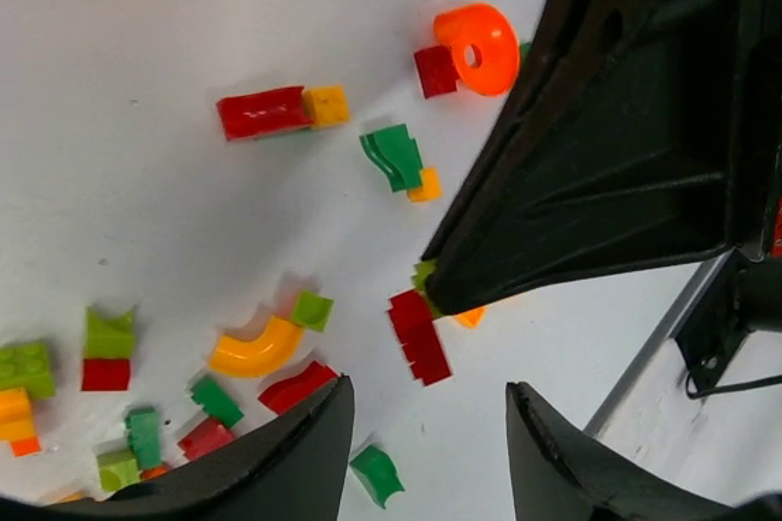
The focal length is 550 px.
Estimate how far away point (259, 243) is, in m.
0.252
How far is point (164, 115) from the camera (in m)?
0.224
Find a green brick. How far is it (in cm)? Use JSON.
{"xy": [23, 362], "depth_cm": 19.6}
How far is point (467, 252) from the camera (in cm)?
14.5
